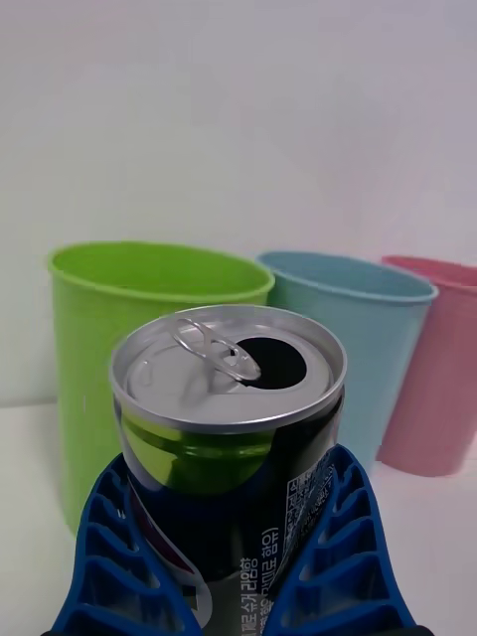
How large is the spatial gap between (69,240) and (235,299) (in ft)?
0.889

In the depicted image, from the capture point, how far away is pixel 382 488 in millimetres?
418

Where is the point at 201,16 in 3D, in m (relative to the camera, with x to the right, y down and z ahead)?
(-0.037, -0.312, 0.397)

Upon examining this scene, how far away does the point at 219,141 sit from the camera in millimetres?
444

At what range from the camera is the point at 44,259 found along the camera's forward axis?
0.417 meters

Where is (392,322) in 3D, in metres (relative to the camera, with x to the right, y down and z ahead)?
(0.117, 0.002, 0.294)

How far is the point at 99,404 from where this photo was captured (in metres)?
0.248

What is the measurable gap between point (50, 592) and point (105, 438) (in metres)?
0.123

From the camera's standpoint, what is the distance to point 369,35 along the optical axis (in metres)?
0.469

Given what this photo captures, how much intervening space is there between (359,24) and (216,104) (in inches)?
8.09

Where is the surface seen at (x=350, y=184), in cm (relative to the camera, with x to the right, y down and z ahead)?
(15.4, -18.4, 52.8)

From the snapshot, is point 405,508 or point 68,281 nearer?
point 68,281

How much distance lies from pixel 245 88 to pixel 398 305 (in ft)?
1.017

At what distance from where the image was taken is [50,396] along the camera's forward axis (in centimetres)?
47.2

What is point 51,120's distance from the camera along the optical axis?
0.379 metres

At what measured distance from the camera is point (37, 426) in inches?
17.07

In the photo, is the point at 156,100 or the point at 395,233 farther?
the point at 395,233

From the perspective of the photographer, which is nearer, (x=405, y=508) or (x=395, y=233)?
(x=405, y=508)

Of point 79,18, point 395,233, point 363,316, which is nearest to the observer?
point 363,316

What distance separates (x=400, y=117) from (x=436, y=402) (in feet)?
1.245

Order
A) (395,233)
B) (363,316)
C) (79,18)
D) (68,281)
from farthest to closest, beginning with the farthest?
(395,233)
(79,18)
(363,316)
(68,281)

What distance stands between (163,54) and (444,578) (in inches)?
21.69

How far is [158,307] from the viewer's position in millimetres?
217
